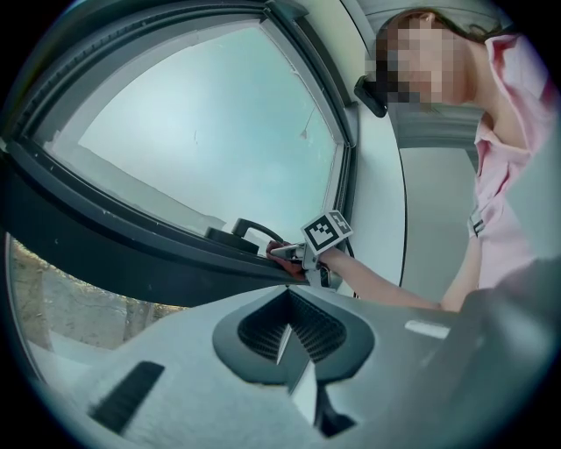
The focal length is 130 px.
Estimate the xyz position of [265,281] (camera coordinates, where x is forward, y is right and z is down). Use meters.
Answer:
(0.271, -0.041, 0.130)

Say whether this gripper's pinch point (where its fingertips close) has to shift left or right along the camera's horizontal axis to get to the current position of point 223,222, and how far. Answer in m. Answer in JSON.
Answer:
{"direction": "left", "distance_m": 0.136}

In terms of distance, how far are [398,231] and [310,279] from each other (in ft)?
1.530

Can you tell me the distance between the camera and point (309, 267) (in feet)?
0.869

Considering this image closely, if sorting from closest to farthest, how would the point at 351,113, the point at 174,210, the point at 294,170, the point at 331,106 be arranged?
1. the point at 174,210
2. the point at 294,170
3. the point at 331,106
4. the point at 351,113

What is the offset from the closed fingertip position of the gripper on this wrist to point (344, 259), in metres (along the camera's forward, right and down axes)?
(0.158, 0.122, 0.027)

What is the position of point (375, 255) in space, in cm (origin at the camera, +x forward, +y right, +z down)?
(48.7, 38.5, 14.1)

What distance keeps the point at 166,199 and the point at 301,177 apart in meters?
0.407

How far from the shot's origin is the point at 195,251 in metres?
0.152

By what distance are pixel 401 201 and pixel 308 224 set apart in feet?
1.798

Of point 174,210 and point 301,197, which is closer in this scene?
point 174,210

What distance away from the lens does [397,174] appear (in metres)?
0.537

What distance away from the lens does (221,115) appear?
227mm

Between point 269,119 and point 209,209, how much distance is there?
0.306 m

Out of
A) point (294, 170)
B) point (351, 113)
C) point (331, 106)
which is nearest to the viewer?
point (294, 170)

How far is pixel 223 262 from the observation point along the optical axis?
184 millimetres

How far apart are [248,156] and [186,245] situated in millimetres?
243

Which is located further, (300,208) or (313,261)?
(300,208)

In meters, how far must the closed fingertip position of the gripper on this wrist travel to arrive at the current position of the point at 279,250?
0.221

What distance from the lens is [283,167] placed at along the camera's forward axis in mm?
391

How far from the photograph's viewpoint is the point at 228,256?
209mm

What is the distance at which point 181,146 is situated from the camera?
0.184 m

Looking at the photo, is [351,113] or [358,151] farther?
[351,113]

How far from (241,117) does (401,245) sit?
69.8 centimetres

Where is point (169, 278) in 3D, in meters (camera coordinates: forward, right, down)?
(0.137, -0.153, 0.075)

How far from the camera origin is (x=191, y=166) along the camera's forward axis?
20.4 centimetres

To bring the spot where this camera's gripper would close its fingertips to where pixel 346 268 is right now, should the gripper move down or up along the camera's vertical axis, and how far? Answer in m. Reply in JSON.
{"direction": "down", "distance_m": 0.048}
